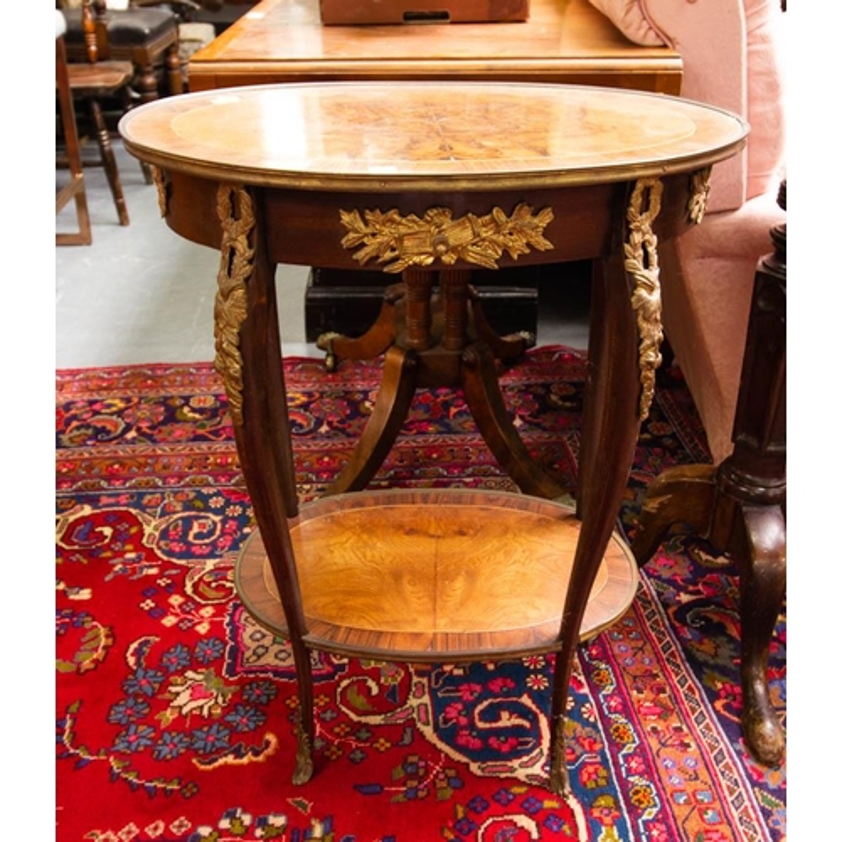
Measured from the camera, the table leg of side table at (x=265, y=423) is 1.51 metres away.
In camera coordinates, the table apron at (x=410, y=216) has a depth of 1.36 metres.
The straight-line distance between the table leg of side table at (x=265, y=423) and the table apron at (x=410, y=216) is 0.30 metres.
The z-distance from the camera to the spot at (x=122, y=490) is 2.28 metres.
Comparing the wooden table leg at (x=605, y=428) with the spot at (x=435, y=339), the nearer to the camera is the wooden table leg at (x=605, y=428).
Between the spot at (x=260, y=218) and the spot at (x=317, y=68), the object deeper in the scene is the spot at (x=317, y=68).
Relative to the camera, the oval tabletop rim at (x=426, y=162) sits at a depth of 1.36 metres.
The wooden table leg at (x=605, y=428) lies at a distance from the oval tabletop rim at (x=426, y=162) of about 0.36 metres.
